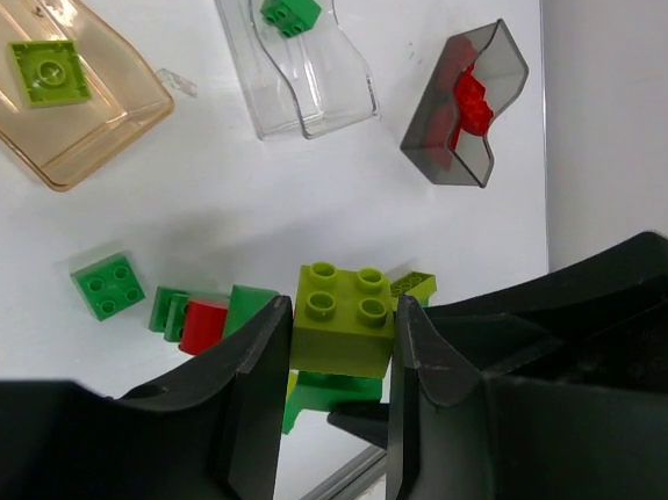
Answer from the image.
is pixel [41, 295] behind pixel [525, 182] depth-wise
=> no
Depth of pixel [263, 201] from the viewer? Round it.
=> 38 cm
Which of pixel [561, 419] and pixel [71, 100] is at the front, depth-wise?
=> pixel [561, 419]
How far off is pixel [137, 88] from whoever took this picture? Round it.
=> 31 cm
Taking depth into account, what's the distance between pixel [561, 419] and pixel [103, 338]? Round it.
=> 33 cm
How long would a straight line from pixel [137, 88] to pixel [525, 182] be? Round it.
=> 54 cm
Guess how far pixel [103, 338] is from the lens. Round it.
=> 31 cm
